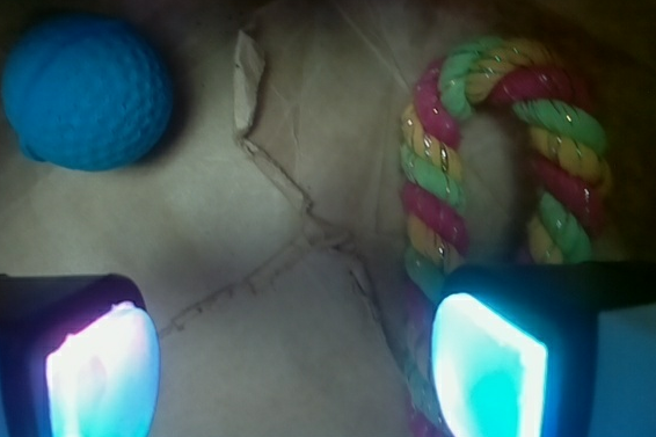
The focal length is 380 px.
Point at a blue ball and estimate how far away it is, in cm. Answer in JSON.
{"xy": [87, 94], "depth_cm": 8.6}
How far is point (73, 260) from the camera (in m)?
0.115
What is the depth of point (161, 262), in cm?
11.6
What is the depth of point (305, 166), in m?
0.117
